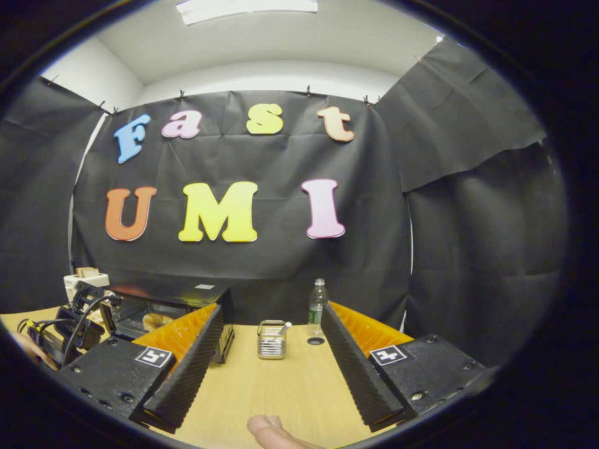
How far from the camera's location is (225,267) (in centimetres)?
77.9

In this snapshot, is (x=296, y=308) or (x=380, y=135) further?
(x=380, y=135)

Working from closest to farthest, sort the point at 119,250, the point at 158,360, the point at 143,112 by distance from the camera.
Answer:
the point at 158,360 → the point at 119,250 → the point at 143,112

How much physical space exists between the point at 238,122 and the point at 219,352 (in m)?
1.141

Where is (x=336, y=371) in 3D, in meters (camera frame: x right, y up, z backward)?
(0.114, -0.413, -0.369)

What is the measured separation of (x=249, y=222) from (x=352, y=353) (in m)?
0.804

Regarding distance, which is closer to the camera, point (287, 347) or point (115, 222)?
point (287, 347)

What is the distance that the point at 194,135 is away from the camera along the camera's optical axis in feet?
2.798

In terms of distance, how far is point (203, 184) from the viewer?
2.719ft

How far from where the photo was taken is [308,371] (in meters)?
0.370

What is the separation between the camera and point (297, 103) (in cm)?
100.2

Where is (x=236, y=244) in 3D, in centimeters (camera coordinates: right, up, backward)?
(-26.5, -9.4, -80.7)

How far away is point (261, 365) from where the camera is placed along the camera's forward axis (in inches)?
15.34

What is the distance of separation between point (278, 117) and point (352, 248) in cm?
86.4

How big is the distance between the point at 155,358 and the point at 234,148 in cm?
101.1

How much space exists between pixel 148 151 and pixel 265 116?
0.690m

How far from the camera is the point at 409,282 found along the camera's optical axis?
0.869 m

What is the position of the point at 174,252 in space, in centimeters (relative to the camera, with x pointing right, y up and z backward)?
(-54.1, -13.8, -74.2)

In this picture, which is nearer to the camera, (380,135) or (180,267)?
(180,267)

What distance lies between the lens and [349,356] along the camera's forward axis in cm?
8.2

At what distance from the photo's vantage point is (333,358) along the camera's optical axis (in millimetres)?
433

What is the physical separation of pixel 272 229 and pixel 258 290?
0.977 feet

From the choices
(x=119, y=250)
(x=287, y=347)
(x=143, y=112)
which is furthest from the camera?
(x=143, y=112)
